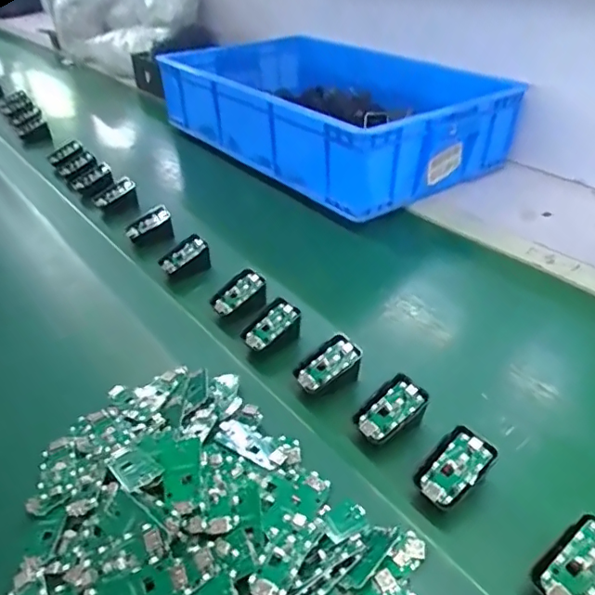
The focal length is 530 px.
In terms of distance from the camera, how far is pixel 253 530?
397 millimetres

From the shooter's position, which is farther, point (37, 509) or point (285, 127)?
point (285, 127)

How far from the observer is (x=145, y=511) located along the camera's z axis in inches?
15.89

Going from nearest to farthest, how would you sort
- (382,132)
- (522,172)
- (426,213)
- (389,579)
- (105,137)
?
(389,579) → (382,132) → (426,213) → (522,172) → (105,137)

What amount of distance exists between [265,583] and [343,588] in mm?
54

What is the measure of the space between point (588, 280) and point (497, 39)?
940 millimetres

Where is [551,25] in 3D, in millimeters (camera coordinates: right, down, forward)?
(642, -687, 1333)

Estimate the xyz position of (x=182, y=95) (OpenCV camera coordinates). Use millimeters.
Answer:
(-234, -411, 1073)

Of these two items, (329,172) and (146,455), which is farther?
(329,172)

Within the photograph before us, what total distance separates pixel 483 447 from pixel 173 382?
11.76 inches

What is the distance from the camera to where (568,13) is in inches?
51.86

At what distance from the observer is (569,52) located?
137.8 cm

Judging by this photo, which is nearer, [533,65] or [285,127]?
[285,127]

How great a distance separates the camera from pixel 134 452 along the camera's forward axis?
45.5 cm

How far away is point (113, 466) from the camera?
44.7cm

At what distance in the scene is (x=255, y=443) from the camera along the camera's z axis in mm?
461

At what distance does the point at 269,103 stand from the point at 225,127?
0.548ft

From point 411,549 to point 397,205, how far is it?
565 mm

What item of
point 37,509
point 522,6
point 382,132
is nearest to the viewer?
point 37,509

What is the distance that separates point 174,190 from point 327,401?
672 mm

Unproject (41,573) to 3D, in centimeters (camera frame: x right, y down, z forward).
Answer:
(-19.3, 20.8, 39.4)

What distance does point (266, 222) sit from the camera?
0.949 metres

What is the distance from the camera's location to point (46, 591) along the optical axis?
1.259 ft
